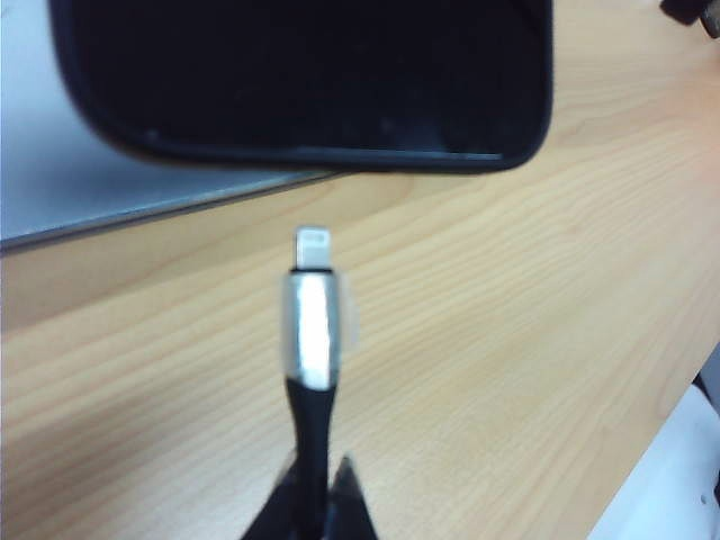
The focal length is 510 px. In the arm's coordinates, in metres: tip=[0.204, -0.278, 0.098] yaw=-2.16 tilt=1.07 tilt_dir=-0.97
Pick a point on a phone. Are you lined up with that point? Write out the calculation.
Phone: pixel (305, 79)
Spot straight below the gripper: (194, 488)
Gap right in the image ≈ -0.030 m (as if seen from straight overhead; perspective puts the point's pixel right of the landing spot)
Gap up in the image ≈ 0.046 m
Image right, in the arm's axes = (cos(yaw), sin(yaw)) = (cos(-2.16), sin(-2.16)) = (-0.556, -0.831)
Image up, in the arm's axes = (-sin(yaw), cos(yaw)) = (0.831, -0.556)
Move = gap right · image right + gap up · image up = -0.030 · (-0.556, -0.831) + 0.046 · (0.831, -0.556) = (0.055, -0.001) m
Target = tip + move = (0.204, -0.278) + (0.055, -0.001) = (0.259, -0.279) m
Distance to move = √(0.055² + (-0.001)²) = 0.055 m
Lined up (within 0.02 m)? 0.055 ≥ 0.02, so no
